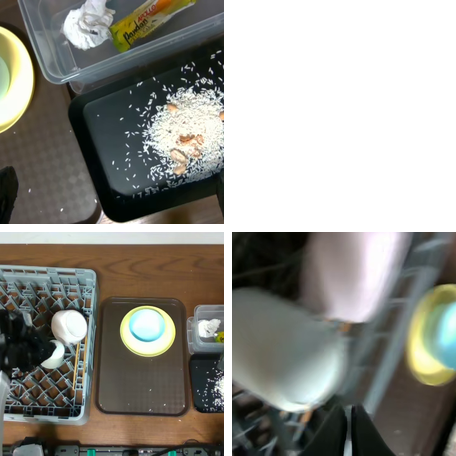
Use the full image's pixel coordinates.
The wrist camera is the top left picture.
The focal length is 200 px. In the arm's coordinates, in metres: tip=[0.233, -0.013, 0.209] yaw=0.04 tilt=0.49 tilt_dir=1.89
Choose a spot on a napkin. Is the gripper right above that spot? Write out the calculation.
Napkin: pixel (86, 25)
Where the gripper would land: (135, 139)
Gap right in the picture ~ -0.066 m
Gap up in the picture ~ 0.163 m
Picture right, in the arm's axes = (cos(yaw), sin(yaw)) = (cos(0.04), sin(0.04)) = (0.999, 0.040)
Picture up, in the arm's axes = (-sin(yaw), cos(yaw)) = (-0.040, 0.999)
Move = gap right * picture right + gap up * picture up = -0.066 * (0.999, 0.040) + 0.163 * (-0.040, 0.999) = (-0.072, 0.160) m
Goal = tip + move = (0.233, -0.013) + (-0.072, 0.160) = (0.161, 0.147) m
Length of the move = sqrt((-0.072)**2 + 0.160**2) = 0.175 m
Lined up (within 0.02 m)? 0.175 >= 0.02, so no
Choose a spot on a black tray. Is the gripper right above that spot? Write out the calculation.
Black tray: pixel (103, 168)
Where the gripper would land: (135, 139)
Gap right in the picture ~ -0.050 m
Gap up in the picture ~ -0.046 m
Picture right, in the arm's axes = (cos(yaw), sin(yaw)) = (cos(0.04), sin(0.04)) = (0.999, 0.040)
Picture up, in the arm's axes = (-sin(yaw), cos(yaw)) = (-0.040, 0.999)
Move = gap right * picture right + gap up * picture up = -0.050 * (0.999, 0.040) + (-0.046) * (-0.040, 0.999) = (-0.048, -0.048) m
Goal = tip + move = (0.233, -0.013) + (-0.048, -0.048) = (0.185, -0.061) m
Length of the move = sqrt((-0.048)**2 + (-0.048)**2) = 0.068 m
Lined up (within 0.02 m)? 0.068 >= 0.02, so no
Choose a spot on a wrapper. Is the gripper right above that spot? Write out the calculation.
Wrapper: pixel (150, 22)
Where the gripper would land: (135, 139)
Gap right in the picture ~ 0.024 m
Gap up in the picture ~ 0.168 m
Picture right, in the arm's axes = (cos(yaw), sin(yaw)) = (cos(0.04), sin(0.04)) = (0.999, 0.040)
Picture up, in the arm's axes = (-sin(yaw), cos(yaw)) = (-0.040, 0.999)
Move = gap right * picture right + gap up * picture up = 0.024 * (0.999, 0.040) + 0.168 * (-0.040, 0.999) = (0.017, 0.169) m
Goal = tip + move = (0.233, -0.013) + (0.017, 0.169) = (0.250, 0.156) m
Length of the move = sqrt(0.017**2 + 0.169**2) = 0.170 m
Lined up (within 0.02 m)? 0.170 >= 0.02, so no
